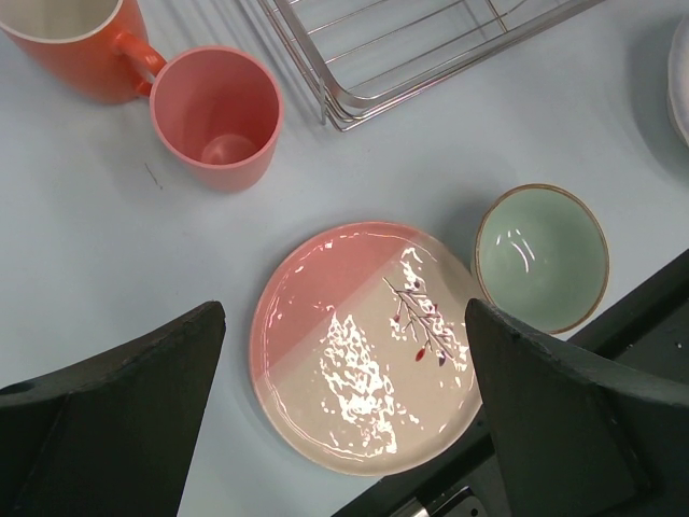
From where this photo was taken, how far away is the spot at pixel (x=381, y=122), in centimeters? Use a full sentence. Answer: The spot at pixel (x=381, y=122) appears at a camera distance of 38.2cm.
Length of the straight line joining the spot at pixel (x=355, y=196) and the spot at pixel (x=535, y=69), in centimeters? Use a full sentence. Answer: Measured point to point, the spot at pixel (x=355, y=196) and the spot at pixel (x=535, y=69) are 23.1cm apart.
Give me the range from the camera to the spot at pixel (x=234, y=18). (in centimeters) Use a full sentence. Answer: The distance between the lens and the spot at pixel (x=234, y=18) is 36.4cm.
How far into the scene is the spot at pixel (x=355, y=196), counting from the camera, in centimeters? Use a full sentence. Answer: The estimated depth of the spot at pixel (x=355, y=196) from the camera is 36.9cm.
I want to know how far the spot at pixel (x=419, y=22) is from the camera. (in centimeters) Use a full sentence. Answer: From the lens, the spot at pixel (x=419, y=22) is about 39.7cm away.
